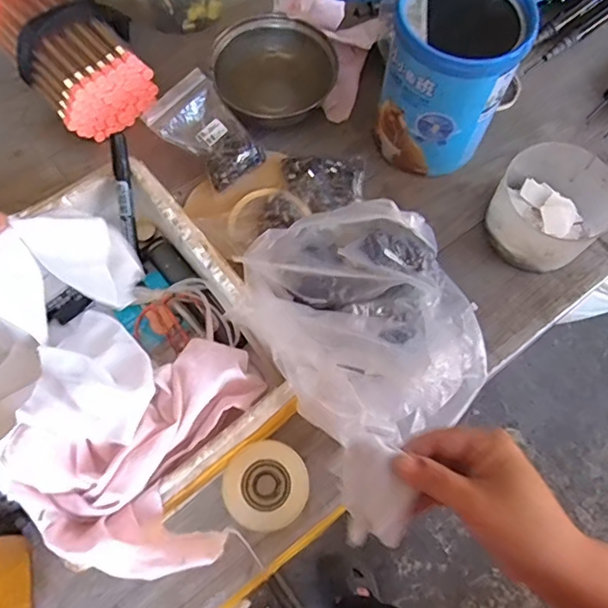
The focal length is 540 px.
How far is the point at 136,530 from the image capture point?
396 mm

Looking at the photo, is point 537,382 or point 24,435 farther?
point 537,382

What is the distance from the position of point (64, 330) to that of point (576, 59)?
68.7 centimetres

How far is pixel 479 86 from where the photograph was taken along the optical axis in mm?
498

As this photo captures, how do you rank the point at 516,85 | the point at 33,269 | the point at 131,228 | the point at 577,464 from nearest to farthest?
the point at 33,269
the point at 131,228
the point at 516,85
the point at 577,464

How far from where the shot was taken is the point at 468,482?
0.33m

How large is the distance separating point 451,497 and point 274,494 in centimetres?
17.0

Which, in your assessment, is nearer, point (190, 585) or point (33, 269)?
point (33, 269)

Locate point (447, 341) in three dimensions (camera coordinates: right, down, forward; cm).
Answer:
(11.6, 3.1, 43.6)

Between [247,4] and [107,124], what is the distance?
35.5cm

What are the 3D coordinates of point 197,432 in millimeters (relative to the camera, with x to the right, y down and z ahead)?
(-86, 105, 440)

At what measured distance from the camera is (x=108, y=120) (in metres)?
0.62

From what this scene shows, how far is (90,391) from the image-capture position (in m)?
0.40

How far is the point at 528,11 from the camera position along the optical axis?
50.0 centimetres

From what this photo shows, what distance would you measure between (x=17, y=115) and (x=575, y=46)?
2.277 ft

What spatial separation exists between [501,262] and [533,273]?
35 mm

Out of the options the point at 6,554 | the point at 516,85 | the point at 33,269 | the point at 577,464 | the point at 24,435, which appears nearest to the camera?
the point at 33,269

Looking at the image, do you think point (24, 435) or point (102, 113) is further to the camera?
point (102, 113)

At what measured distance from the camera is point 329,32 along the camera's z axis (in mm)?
674

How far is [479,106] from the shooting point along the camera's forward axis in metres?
0.53

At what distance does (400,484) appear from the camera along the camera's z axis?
1.118ft

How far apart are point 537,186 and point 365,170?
0.19m

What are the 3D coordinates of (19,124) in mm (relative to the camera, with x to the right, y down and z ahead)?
(-327, -207, 625)
